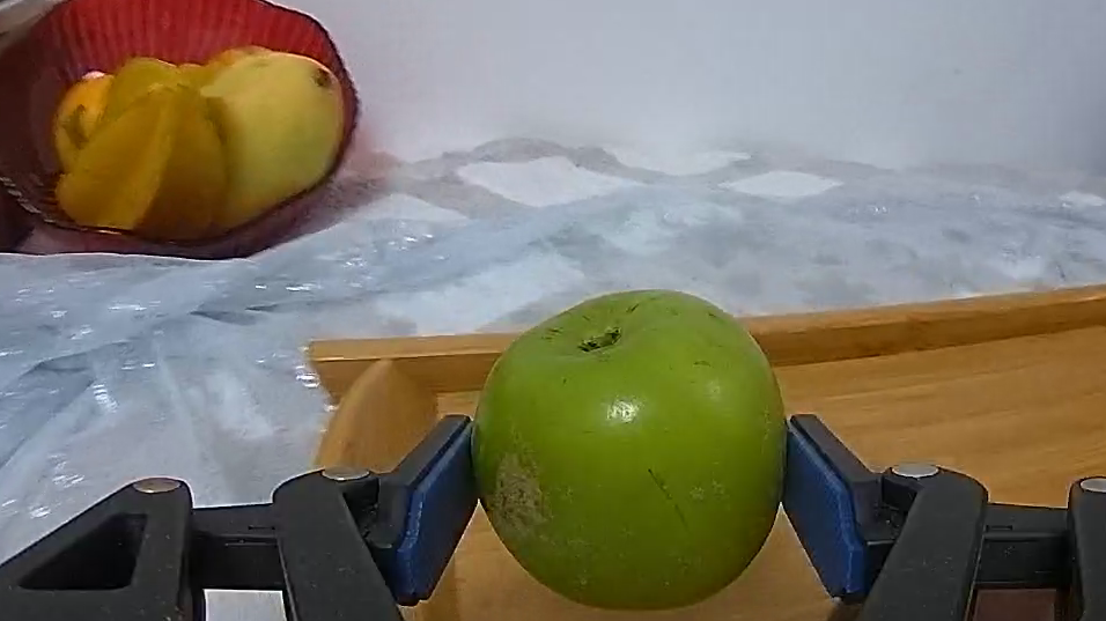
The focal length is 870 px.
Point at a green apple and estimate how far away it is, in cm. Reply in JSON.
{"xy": [629, 435], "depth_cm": 12.4}
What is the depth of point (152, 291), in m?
0.31
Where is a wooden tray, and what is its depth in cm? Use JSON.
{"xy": [1034, 393], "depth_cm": 31.4}
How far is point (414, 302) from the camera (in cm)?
36.5
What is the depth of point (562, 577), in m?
0.13
